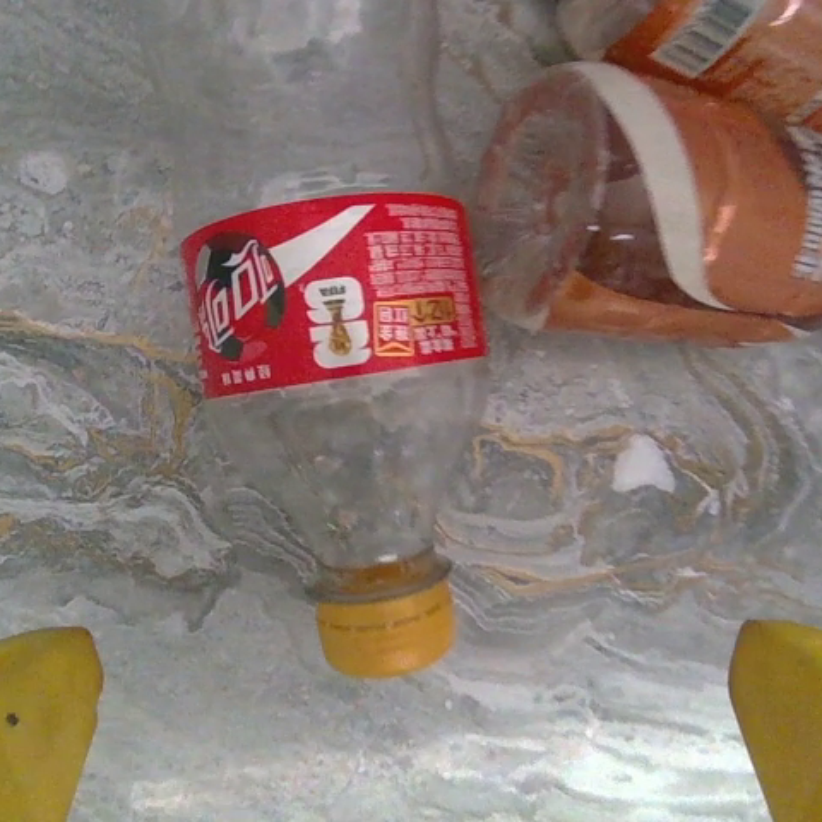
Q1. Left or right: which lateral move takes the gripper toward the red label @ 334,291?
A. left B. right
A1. A.

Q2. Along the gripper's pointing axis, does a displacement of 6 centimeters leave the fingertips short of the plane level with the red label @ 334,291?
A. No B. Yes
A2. A.

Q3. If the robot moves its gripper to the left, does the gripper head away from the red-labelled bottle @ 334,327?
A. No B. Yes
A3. A.

